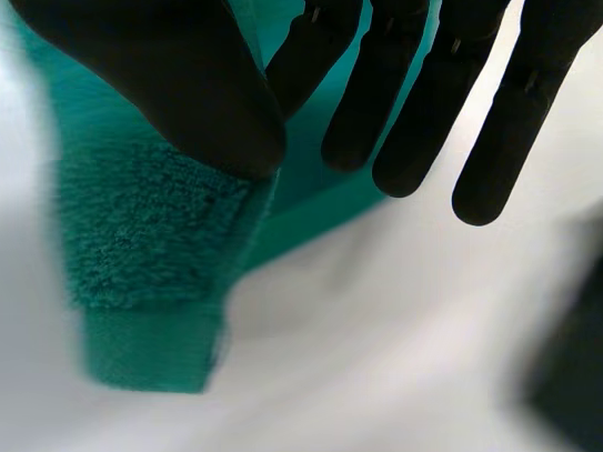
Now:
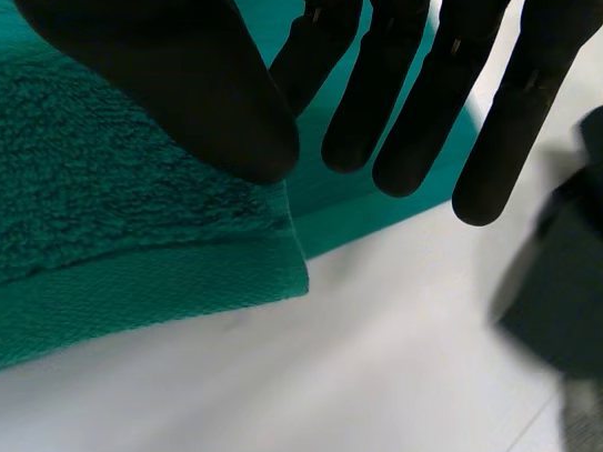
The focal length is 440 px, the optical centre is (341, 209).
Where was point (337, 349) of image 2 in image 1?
[347, 420]
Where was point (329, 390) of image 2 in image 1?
out of view
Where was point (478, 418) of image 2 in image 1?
out of view
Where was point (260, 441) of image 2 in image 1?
out of view
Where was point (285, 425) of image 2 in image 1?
out of view
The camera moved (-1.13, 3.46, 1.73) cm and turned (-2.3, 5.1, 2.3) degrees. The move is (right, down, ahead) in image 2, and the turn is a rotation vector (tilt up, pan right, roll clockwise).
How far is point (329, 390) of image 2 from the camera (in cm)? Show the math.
In image 1: out of view, so can't triangulate
Depth ≈ 22.3 cm
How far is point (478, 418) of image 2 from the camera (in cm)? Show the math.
In image 1: out of view, so can't triangulate
Depth ≈ 25.9 cm
